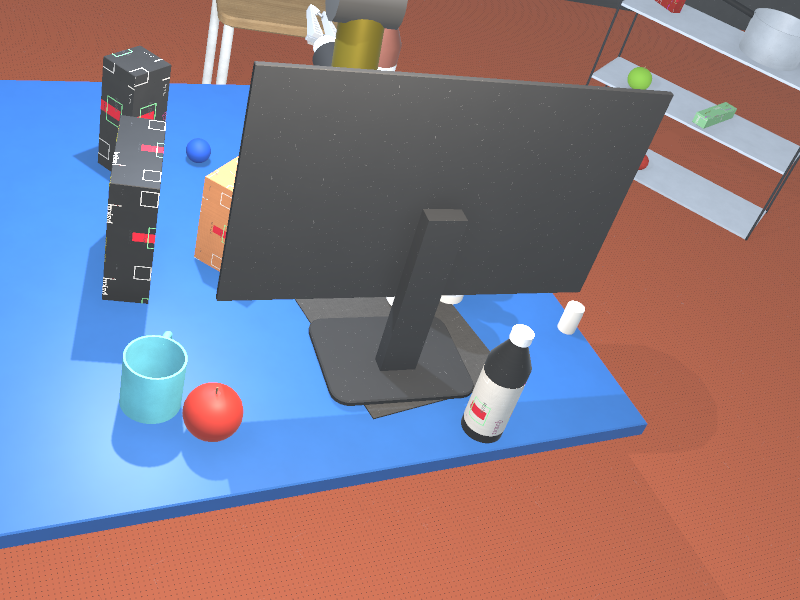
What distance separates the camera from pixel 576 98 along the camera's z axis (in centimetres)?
117.7

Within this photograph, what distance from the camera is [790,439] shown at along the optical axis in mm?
2516

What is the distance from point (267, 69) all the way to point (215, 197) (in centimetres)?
40.4

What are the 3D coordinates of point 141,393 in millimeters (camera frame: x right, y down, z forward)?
(-318, 115, 1179)

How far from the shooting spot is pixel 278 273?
4.008 ft

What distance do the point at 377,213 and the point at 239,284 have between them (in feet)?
0.644

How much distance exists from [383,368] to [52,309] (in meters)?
0.466

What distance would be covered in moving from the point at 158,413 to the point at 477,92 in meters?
0.557

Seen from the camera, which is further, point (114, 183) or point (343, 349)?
point (343, 349)

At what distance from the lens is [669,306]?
2843 mm

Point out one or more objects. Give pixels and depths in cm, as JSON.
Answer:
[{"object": "mug", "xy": [148, 391], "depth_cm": 117.6}, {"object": "box", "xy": [133, 209], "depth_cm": 126.6}]

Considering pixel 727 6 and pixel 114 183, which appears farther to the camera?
pixel 727 6

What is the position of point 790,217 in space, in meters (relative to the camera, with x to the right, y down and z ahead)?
(1.406, -0.297, 3.455)

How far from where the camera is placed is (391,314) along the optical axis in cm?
132.6

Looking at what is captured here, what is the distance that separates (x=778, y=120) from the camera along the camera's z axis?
4097 millimetres

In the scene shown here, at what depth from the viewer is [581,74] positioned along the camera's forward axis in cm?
395.7

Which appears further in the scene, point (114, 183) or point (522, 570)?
point (522, 570)

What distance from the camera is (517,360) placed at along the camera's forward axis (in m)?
1.246
